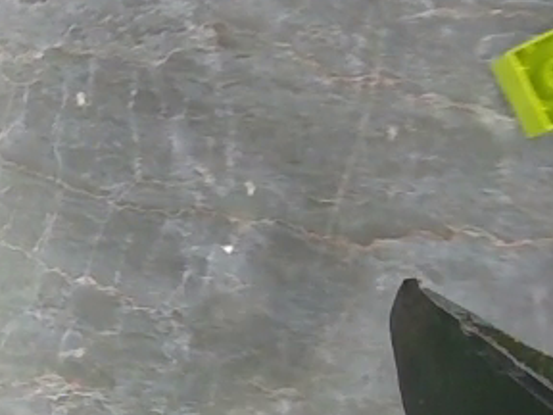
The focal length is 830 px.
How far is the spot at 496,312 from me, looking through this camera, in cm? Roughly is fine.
32cm.
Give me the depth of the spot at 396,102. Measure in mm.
324mm.
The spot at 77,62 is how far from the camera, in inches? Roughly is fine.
12in.
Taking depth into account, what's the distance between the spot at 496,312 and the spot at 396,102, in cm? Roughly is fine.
9cm.
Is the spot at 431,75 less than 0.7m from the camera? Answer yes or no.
Yes.
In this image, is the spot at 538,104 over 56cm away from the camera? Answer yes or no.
No.
